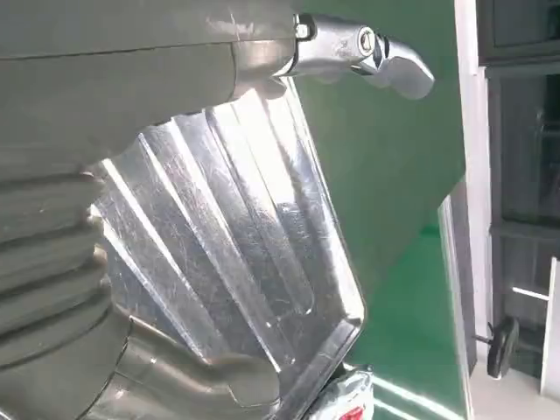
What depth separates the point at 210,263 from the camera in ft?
0.802

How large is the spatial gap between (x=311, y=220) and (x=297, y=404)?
15.4 cm

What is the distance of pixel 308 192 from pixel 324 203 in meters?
0.018

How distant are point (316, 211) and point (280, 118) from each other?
8.1 cm

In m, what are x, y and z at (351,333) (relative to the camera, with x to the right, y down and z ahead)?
(0.066, 0.115, 0.346)

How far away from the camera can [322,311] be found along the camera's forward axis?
1.088 ft

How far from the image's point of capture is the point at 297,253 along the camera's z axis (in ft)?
0.983

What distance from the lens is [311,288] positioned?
31.6cm

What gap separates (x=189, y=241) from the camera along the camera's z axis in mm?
231

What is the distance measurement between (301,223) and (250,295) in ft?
0.225

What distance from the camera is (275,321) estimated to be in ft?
0.957

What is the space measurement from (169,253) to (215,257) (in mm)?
34

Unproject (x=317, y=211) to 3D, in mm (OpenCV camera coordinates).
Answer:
(30, 1, 302)

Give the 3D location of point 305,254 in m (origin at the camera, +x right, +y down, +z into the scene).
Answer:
(0.021, 0.036, 0.307)

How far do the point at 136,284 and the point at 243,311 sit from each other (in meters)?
0.086

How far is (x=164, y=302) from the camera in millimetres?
225

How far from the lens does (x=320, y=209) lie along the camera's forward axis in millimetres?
302

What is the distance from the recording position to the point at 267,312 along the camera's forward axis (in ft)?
0.934
